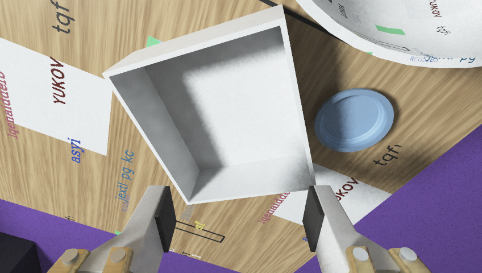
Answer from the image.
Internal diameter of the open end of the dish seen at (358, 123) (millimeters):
45
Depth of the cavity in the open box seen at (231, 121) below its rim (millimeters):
37
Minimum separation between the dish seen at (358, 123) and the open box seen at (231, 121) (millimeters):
6
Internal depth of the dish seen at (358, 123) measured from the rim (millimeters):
7
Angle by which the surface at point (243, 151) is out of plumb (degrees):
90
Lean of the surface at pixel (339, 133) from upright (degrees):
90
